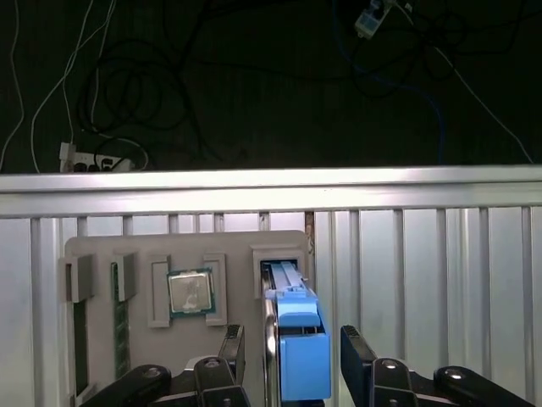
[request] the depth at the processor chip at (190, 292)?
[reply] 27.2 cm
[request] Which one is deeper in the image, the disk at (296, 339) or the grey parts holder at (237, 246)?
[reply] the grey parts holder
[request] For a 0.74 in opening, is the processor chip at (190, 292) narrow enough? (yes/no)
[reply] no
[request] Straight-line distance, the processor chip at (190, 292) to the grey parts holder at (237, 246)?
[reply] 5.4 cm
